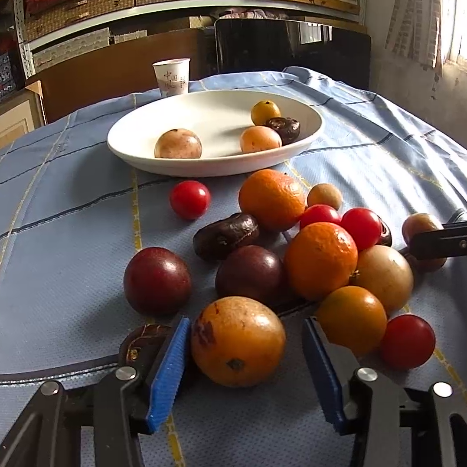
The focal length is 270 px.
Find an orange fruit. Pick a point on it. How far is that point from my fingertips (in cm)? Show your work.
Where the fingertips would meet: at (245, 327), depth ≈ 13.1 cm
Orange fruit: at (320, 258), depth ≈ 13.5 cm
Forward = object depth − fingertip depth = 13.5 − 13.1 = 0.4 cm
Right of the fingertips ≈ 3.9 cm
Down from the fingertips ≈ -3.4 cm
Total distance = √(forward² + right² + down²) = √(0.4² + 3.9² + (-3.4)²) = 5.2 cm
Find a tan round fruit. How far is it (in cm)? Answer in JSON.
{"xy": [383, 272], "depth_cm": 14.1}
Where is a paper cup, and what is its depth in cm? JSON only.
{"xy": [171, 72], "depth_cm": 39.5}
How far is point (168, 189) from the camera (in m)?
0.238
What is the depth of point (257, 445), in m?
0.104
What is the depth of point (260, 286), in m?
0.135
